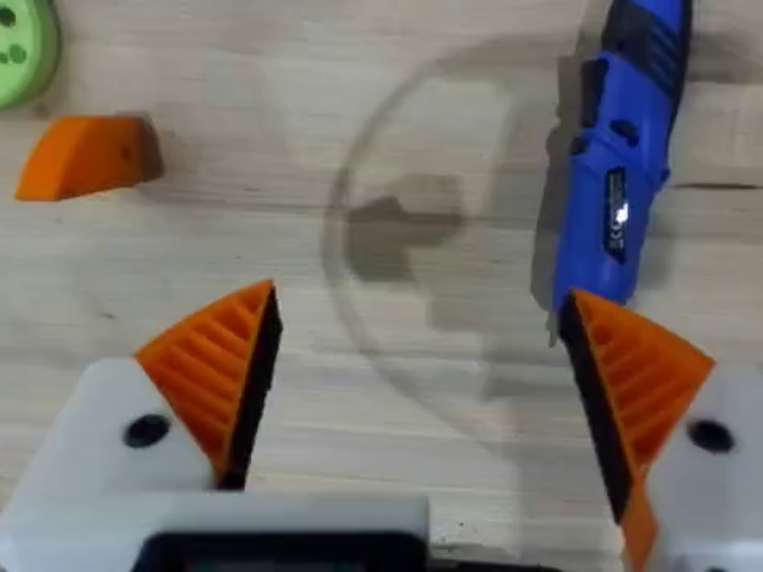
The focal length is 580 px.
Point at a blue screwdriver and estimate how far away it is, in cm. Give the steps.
Pixel: (635, 78)
Edges: (571, 147), (667, 160)
Apparent span = √((667 − 571)² + (160 − 147)²) = 97 px
Real span ≈ 5.0 cm
Distance = focal length × real span / apparent span = 580 × 5.0 / 97 = 29.9 cm
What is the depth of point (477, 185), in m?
0.347
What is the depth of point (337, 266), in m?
0.363
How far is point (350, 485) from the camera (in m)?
0.405
